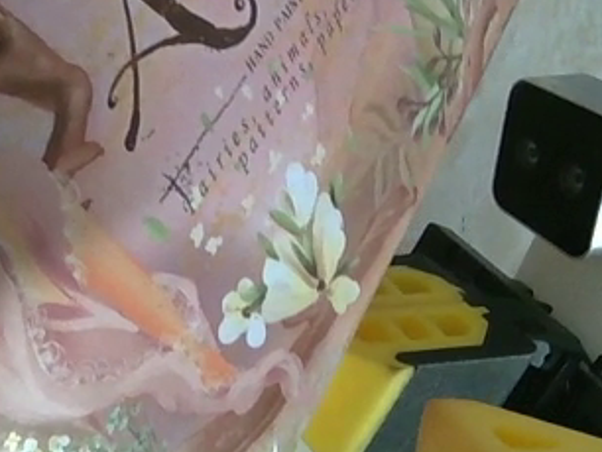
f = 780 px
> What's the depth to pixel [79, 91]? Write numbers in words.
ten centimetres
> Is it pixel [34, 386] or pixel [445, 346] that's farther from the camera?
pixel [445, 346]
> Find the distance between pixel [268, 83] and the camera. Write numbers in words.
thirteen centimetres
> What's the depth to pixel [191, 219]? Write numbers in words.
twelve centimetres
